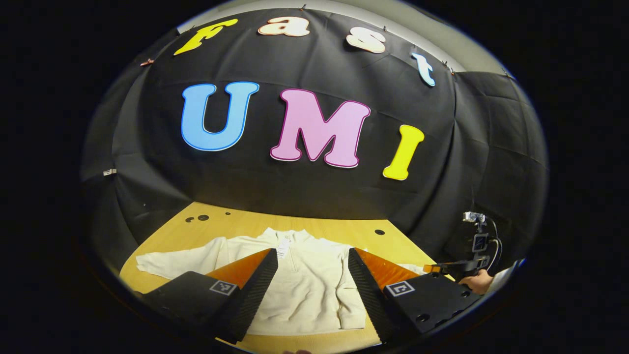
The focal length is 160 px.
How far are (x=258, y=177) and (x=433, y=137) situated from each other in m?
0.891

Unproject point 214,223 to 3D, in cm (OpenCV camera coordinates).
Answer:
(-42.0, 20.4, 54.7)

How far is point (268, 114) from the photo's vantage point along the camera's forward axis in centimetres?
51.2

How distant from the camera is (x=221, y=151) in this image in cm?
53.9

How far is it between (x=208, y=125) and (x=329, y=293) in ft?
2.437

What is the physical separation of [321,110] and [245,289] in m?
0.601

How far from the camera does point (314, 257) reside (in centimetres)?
45.1

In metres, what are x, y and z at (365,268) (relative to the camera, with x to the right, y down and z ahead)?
(0.042, 0.082, 0.106)

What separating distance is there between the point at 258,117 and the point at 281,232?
1.641 ft

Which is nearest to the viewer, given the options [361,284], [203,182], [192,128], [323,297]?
[361,284]

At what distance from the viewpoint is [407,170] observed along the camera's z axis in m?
0.686

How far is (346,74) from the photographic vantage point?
0.479 metres

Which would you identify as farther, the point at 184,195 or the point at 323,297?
the point at 184,195

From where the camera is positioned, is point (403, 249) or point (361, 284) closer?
point (361, 284)

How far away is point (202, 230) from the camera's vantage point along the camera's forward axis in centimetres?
47.6

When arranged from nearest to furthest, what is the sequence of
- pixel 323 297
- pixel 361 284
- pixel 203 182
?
pixel 361 284, pixel 323 297, pixel 203 182

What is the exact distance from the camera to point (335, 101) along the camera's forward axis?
0.525 meters

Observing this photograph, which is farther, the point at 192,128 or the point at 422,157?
the point at 422,157

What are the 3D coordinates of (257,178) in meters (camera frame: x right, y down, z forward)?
(-0.234, -0.013, 0.623)

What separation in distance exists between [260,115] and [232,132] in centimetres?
12.6

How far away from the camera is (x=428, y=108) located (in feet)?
1.818

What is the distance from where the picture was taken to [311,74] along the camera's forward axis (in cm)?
46.8

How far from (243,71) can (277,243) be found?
0.740 metres
